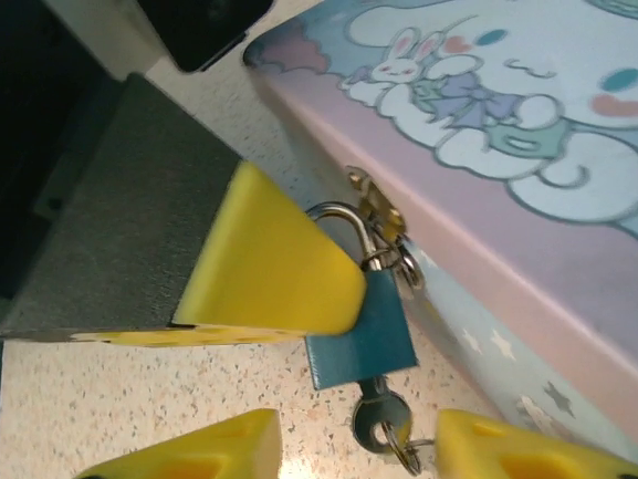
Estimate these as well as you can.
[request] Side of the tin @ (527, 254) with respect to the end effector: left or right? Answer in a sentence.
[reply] To grasp the tin @ (527, 254), the jaws have to slide right.
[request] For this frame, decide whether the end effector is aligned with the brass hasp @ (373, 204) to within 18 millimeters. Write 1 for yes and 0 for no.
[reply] 0
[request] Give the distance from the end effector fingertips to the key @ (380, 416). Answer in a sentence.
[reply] The key @ (380, 416) lies roughly 17 millimeters from the fingertips.
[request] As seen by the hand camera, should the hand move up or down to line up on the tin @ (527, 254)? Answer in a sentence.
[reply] In the camera picture, the jaws need to travel toward the tin @ (527, 254) by going up.
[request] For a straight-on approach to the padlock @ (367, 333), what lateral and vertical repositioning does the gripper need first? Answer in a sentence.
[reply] To face the padlock @ (367, 333) head-on, the hand should translate 2 millimeters to the right and 15 millimeters up.
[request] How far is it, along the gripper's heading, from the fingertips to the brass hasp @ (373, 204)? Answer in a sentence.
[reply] In the gripper's forward direction, the gap from the tips to the brass hasp @ (373, 204) measures 27 millimeters.
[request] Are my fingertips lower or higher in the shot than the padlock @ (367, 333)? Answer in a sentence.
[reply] In the shot, the fingertips appear lower than the padlock @ (367, 333).
